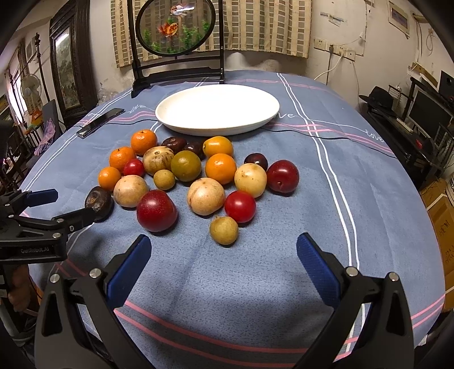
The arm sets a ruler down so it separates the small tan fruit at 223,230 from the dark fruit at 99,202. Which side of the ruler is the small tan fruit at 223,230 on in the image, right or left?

Right

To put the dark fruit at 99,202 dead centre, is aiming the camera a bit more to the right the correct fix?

No

